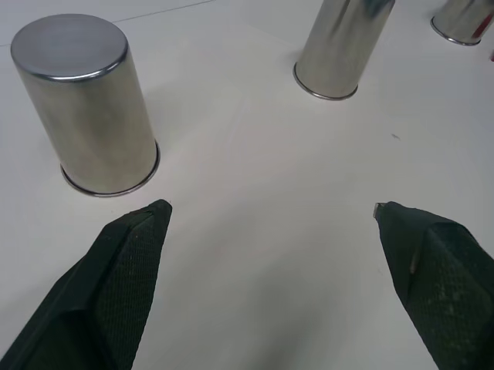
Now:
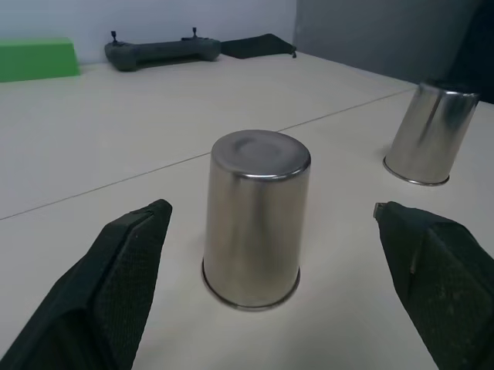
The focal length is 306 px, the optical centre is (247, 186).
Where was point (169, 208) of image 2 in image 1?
on the gripper
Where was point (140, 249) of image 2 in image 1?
on the gripper
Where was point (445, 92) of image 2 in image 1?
out of view
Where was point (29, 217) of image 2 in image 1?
[149, 16]
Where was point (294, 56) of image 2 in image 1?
out of view
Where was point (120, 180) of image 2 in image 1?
out of view
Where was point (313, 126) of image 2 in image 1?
out of view
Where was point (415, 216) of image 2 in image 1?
on the gripper
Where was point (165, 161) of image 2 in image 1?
out of view
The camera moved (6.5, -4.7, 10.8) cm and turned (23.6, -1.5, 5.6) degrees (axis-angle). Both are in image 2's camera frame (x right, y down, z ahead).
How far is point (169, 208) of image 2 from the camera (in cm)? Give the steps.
Same point in image 1: it moves with the camera, so can't triangulate
Depth ≈ 10.4 cm
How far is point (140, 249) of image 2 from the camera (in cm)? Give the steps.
Same point in image 1: it moves with the camera, so can't triangulate
Depth ≈ 7.5 cm
